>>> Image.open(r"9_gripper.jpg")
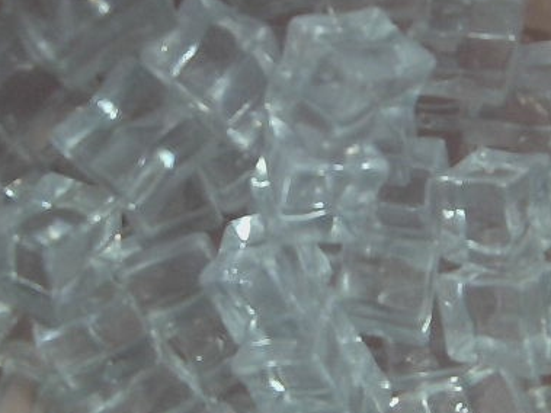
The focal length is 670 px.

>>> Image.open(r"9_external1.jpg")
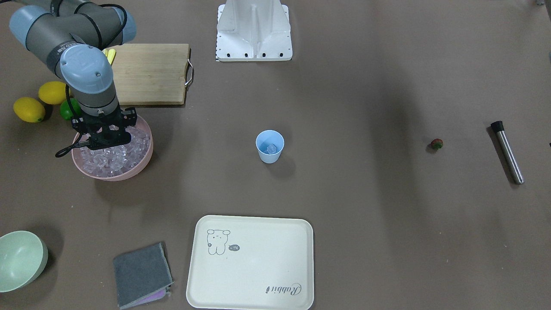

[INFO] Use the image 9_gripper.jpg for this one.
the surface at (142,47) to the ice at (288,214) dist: 1.8 inches
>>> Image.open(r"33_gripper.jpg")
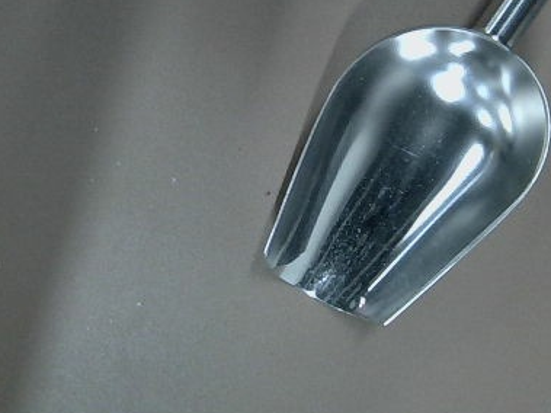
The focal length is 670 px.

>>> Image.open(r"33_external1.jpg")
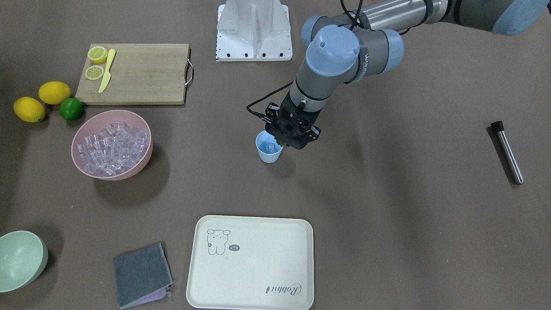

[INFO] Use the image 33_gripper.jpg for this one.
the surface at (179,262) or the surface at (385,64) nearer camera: the surface at (385,64)
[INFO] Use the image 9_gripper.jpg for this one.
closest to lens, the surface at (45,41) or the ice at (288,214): the surface at (45,41)
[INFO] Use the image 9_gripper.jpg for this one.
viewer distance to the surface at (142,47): 5.0 inches
